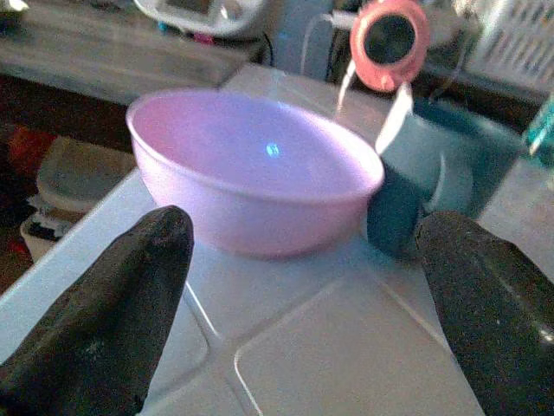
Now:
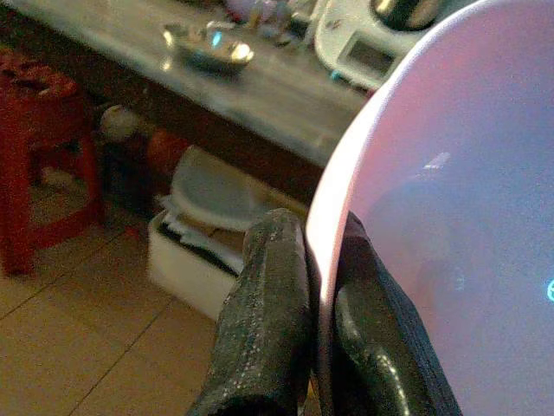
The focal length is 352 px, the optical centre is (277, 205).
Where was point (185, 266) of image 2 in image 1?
hidden
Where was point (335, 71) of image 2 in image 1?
[159, 21]
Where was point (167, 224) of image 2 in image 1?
[37, 223]
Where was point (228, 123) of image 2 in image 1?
out of view
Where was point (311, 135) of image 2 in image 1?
[84, 70]
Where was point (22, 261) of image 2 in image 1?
out of view
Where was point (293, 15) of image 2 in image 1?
out of view
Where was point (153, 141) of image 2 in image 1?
[13, 144]
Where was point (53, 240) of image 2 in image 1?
out of view
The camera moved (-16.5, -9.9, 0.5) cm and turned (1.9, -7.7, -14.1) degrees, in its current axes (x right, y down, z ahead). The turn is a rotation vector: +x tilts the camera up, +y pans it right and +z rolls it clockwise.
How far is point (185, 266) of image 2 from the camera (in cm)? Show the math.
Same point in image 1: hidden, so can't triangulate
Estimated depth ≈ 87.8 cm
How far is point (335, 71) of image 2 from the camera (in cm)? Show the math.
Same point in image 1: (159, 21)
Lens distortion: small
With the camera's turn undone = (159, 21) rotated by (-1.9, 7.7, 14.1) degrees = (255, 24)
Parallax in x = 255 − 335 = -80 px
Pixels from centre = 255 − 277 = -22 px
Depth = (focal length × move right − pixels from centre × move ahead) ÷ parallax = (352 × (-16.5) − (-22) × 0.5) ÷ (-80) = (-5808 − (-11)) ÷ (-80) = -5797 ÷ (-80) = 72.5 cm
